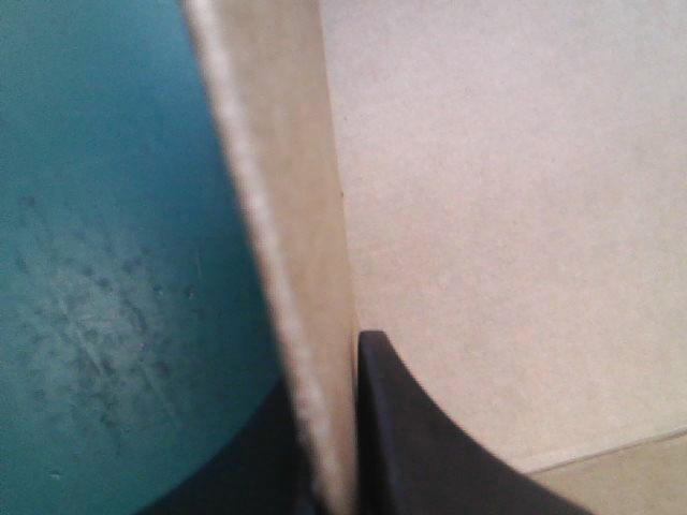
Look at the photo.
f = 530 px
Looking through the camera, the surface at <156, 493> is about 17.8 cm away.
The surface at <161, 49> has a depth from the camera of 15.1 cm.
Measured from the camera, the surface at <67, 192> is 15.7 cm away.
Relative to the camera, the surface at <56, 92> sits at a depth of 15.1 cm.
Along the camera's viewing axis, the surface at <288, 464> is 6.9 cm out.
